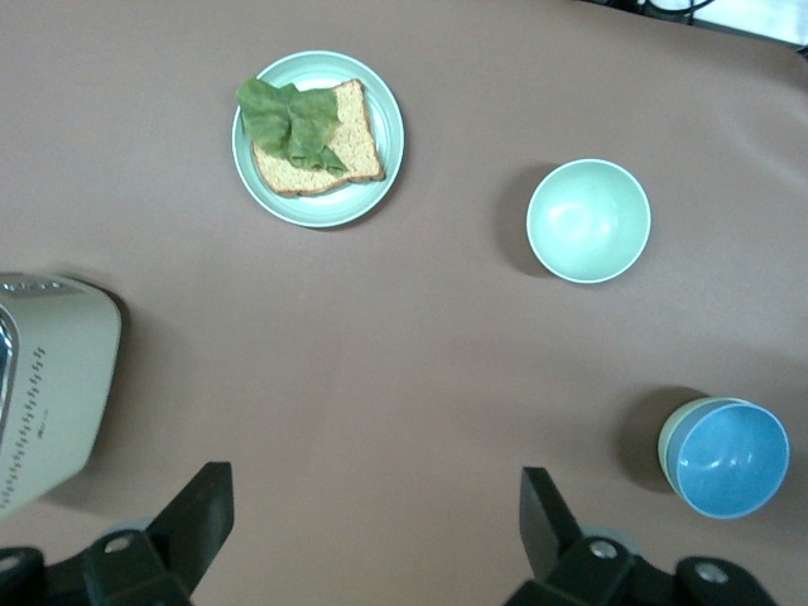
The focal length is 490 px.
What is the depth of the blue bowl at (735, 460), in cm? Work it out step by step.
Real span ~ 13.8 cm
Edges: (724, 398), (724, 518)
Apparent span = 518 - 398 = 120 px
Depth = focal length * real span / apparent span = 490 * 13.8 / 120 = 56.4 cm
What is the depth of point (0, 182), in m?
0.60
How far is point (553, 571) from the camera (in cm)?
9.9
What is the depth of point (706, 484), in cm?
57.4
